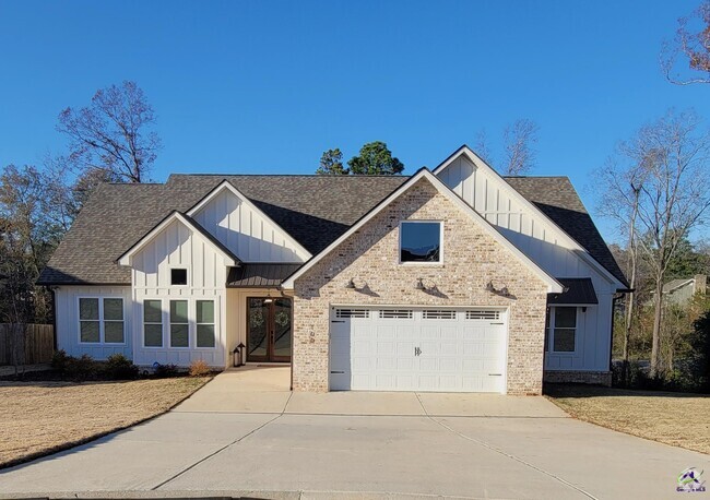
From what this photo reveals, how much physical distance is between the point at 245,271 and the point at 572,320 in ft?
37.9

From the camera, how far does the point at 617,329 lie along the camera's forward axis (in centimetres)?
2805

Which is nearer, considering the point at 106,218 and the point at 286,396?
the point at 286,396

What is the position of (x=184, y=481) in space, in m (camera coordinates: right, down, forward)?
(-2.26, 3.06, 5.34)

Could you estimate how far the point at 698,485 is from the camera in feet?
18.5

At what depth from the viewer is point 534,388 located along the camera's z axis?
37.2 ft

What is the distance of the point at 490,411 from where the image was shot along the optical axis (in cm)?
1000

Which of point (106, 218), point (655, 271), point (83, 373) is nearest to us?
point (83, 373)

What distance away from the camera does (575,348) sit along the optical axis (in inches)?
552

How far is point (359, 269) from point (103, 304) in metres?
10.0

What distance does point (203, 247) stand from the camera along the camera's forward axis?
13.8 metres

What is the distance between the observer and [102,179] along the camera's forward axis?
32125 millimetres

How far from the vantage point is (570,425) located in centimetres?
902

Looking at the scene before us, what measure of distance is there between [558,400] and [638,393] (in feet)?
13.2

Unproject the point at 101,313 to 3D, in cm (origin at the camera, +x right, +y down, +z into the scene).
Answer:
(-930, 234, 1481)

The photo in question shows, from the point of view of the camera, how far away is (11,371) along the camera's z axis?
566 inches

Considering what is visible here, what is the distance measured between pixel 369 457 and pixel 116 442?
4.45m

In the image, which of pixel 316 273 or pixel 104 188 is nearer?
pixel 316 273

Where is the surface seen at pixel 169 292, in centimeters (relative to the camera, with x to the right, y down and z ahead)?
(-632, 143, 1380)

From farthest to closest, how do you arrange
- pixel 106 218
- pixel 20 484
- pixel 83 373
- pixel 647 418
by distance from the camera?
pixel 106 218
pixel 83 373
pixel 647 418
pixel 20 484

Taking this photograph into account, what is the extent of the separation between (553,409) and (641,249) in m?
22.7

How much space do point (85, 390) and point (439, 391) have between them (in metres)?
10.2

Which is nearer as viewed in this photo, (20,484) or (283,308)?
(20,484)
